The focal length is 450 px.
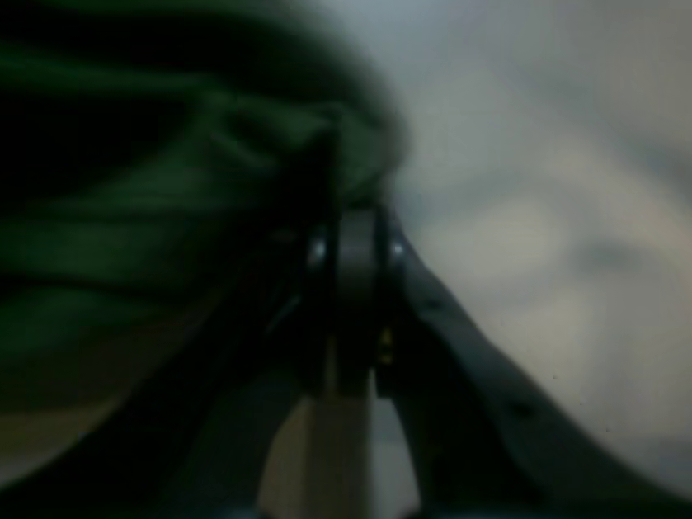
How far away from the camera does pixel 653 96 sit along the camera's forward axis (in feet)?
0.40

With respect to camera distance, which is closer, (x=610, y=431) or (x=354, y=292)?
(x=354, y=292)

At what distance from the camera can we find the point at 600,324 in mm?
122

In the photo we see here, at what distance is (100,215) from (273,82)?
57 mm

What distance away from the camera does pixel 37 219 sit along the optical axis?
0.12m

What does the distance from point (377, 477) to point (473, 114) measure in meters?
0.10

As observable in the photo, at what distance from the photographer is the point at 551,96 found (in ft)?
0.39

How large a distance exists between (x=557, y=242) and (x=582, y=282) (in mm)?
13

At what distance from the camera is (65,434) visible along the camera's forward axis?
0.393 ft

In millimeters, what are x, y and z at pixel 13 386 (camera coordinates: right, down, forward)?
(-88, 34, 119)

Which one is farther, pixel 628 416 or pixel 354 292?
pixel 628 416

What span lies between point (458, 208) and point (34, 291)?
0.11 metres

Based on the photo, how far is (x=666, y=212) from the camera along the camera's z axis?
0.400 ft

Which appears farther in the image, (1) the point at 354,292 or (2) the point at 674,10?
(2) the point at 674,10

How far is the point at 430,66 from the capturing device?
0.12 meters

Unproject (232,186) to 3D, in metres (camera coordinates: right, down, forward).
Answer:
(-0.030, -0.019, 0.117)

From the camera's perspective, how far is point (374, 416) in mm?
125

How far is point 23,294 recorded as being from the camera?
11.6 cm

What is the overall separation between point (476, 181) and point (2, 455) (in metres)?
0.15

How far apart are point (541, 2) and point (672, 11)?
0.04m

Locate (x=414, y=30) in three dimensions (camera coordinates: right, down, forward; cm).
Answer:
(1.9, -6.2, 12.1)
